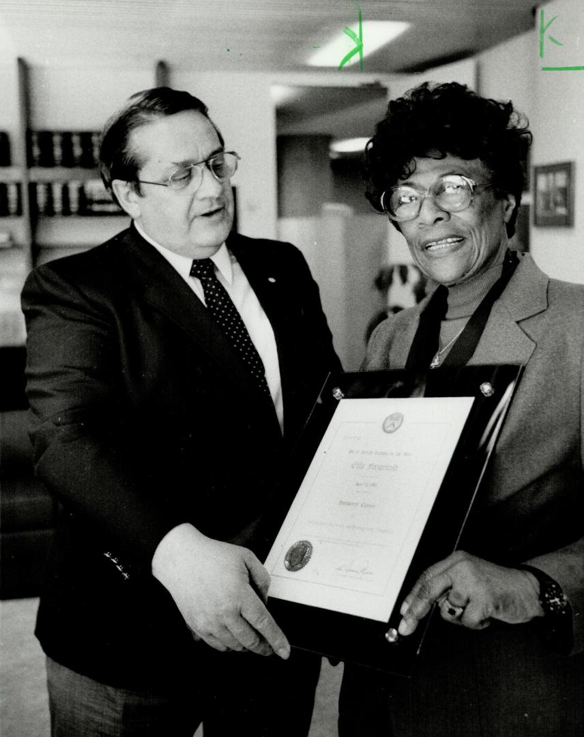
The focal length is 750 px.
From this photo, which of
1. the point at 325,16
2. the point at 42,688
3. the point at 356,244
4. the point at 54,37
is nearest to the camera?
the point at 325,16

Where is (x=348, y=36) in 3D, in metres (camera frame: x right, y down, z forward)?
(0.16, -0.96, 2.15)

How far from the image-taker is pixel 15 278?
242 inches

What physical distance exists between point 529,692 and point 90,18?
5.87 ft

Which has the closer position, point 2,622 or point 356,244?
point 2,622

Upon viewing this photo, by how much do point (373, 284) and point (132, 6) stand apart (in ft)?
8.07

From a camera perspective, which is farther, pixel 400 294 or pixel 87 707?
pixel 400 294

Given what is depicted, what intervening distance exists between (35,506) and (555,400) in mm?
3177

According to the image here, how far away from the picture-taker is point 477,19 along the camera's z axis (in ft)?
9.07

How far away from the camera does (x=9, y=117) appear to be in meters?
6.03

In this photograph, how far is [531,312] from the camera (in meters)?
1.26

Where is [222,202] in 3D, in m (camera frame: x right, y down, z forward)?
(-0.14, -0.33, 1.48)

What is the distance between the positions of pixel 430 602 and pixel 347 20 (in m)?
1.49

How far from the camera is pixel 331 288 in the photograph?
15.0ft

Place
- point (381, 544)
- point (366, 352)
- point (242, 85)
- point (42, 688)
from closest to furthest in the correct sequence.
1. point (381, 544)
2. point (366, 352)
3. point (42, 688)
4. point (242, 85)

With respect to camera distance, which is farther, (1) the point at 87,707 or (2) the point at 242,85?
(2) the point at 242,85

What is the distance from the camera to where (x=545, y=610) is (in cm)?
113

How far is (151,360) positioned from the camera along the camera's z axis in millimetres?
1377

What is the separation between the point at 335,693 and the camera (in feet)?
9.84

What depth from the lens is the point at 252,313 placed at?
1.55 meters

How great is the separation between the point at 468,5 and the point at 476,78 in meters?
0.41

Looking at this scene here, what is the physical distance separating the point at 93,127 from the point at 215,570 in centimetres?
551

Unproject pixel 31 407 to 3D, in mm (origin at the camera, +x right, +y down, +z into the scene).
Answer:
(-476, 72, 1365)
